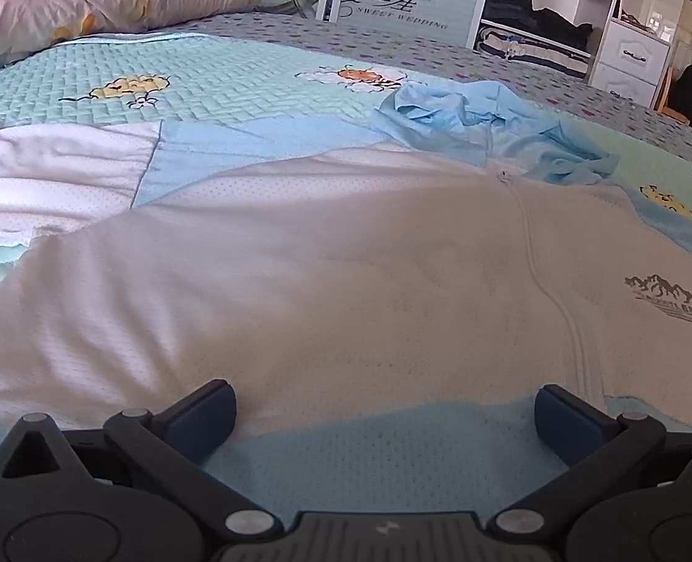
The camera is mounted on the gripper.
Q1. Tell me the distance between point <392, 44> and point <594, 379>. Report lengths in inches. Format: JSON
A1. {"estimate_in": 41.3}

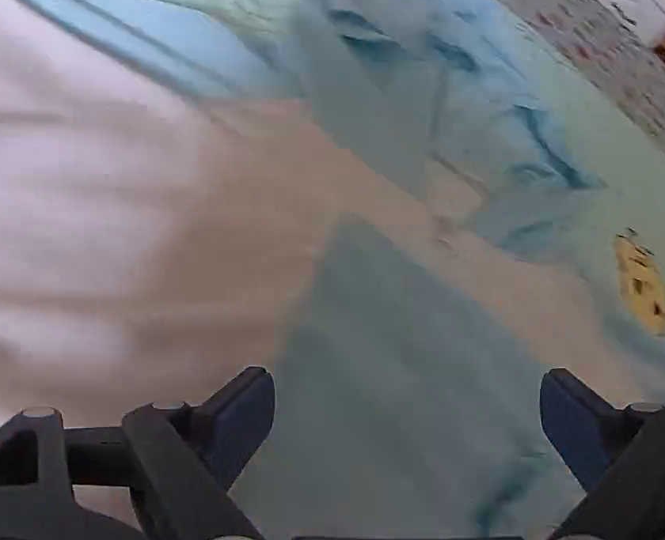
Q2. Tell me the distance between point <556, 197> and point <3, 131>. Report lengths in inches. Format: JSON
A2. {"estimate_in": 12.5}

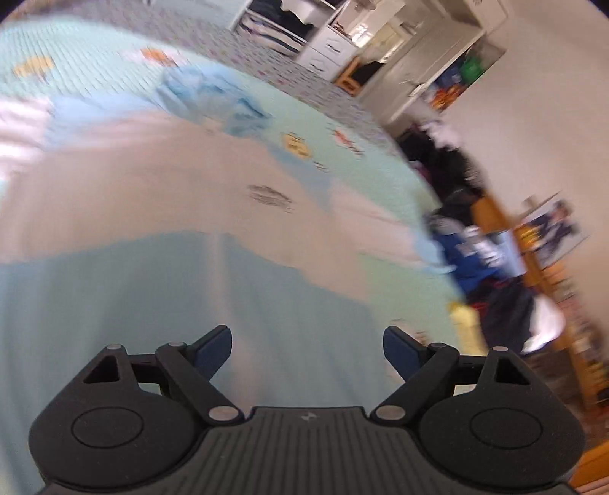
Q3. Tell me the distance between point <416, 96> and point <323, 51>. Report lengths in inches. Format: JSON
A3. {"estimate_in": 40.6}

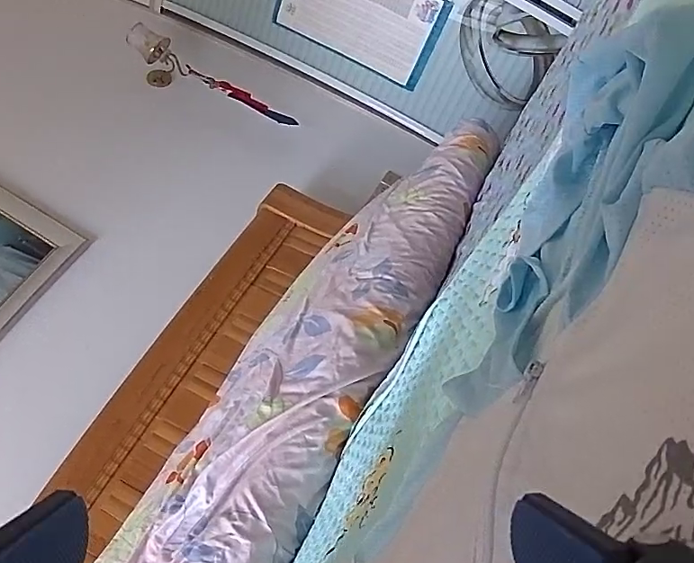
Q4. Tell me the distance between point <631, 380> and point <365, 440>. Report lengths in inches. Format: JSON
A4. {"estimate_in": 28.5}

